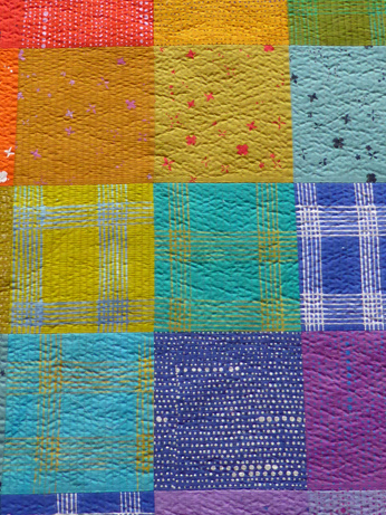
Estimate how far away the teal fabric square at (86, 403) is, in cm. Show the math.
Opposite edges: (77, 333), (77, 492)
Physical span ~ 23.5 cm
Apparent span = 492 - 333 = 159 px
Focal length ~ 820 px
Distance = focal length * physical span / apparent span = 820 * 23.5 / 159 = 121.2 cm
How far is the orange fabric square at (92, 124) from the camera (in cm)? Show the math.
Opposite edges: (17, 115), (153, 115)
Physical span ~ 23.5 cm
Apparent span = 153 - 17 = 136 px
Distance = focal length * physical span / apparent span = 820 * 23.5 / 136 = 141.7 cm
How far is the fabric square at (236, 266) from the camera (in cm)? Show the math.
Opposite edges: (226, 183), (226, 330)
Physical span ~ 21.3 cm
Apparent span = 330 - 183 = 147 px
Distance = focal length * physical span / apparent span = 820 * 21.3 / 147 = 118.8 cm
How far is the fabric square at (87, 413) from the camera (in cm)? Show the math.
Opposite edges: (77, 333), (77, 492)
Physical span ~ 23.5 cm
Apparent span = 492 - 333 = 159 px
Distance = focal length * physical span / apparent span = 820 * 23.5 / 159 = 121.2 cm
